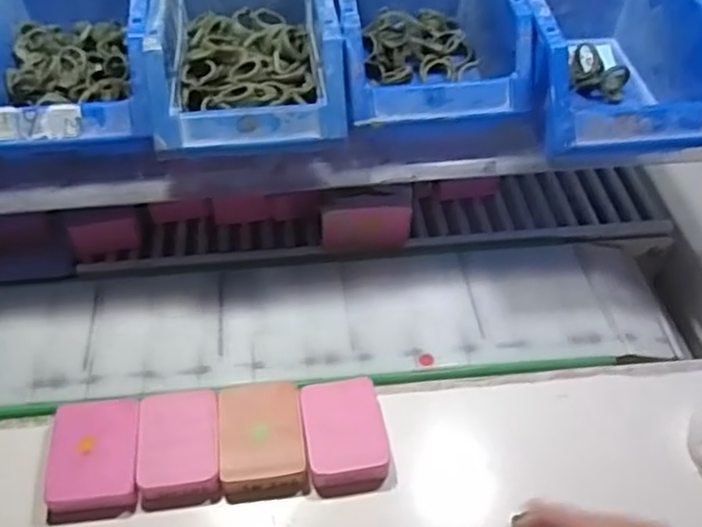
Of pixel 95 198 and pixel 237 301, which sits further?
pixel 237 301

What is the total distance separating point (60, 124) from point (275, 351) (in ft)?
0.680

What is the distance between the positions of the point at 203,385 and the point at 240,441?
59 mm

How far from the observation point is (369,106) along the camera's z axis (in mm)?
462

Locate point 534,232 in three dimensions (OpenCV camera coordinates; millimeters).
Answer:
(154, -24, 586)

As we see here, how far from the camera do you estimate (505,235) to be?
0.580 metres

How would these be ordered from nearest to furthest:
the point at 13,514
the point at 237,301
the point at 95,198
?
the point at 13,514 → the point at 95,198 → the point at 237,301

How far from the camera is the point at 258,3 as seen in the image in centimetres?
55.6

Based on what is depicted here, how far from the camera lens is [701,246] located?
22.95 inches

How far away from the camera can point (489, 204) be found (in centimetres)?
61.7

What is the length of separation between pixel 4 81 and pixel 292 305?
25.5 cm

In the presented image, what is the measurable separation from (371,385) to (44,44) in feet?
1.141

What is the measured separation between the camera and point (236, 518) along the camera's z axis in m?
0.416

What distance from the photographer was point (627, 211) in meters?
0.613

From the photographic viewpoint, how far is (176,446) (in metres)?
0.428

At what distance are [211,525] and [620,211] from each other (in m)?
0.432

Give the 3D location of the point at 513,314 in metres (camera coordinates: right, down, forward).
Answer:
(0.121, 0.040, 0.519)

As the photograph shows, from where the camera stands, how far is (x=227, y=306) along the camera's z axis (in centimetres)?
52.1

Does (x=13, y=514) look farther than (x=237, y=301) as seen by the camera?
No

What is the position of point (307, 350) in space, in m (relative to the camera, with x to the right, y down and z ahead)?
(-0.032, 0.065, 0.494)

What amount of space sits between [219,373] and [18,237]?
22.3 cm

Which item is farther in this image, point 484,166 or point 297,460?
point 484,166

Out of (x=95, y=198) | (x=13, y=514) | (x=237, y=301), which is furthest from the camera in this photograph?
(x=237, y=301)
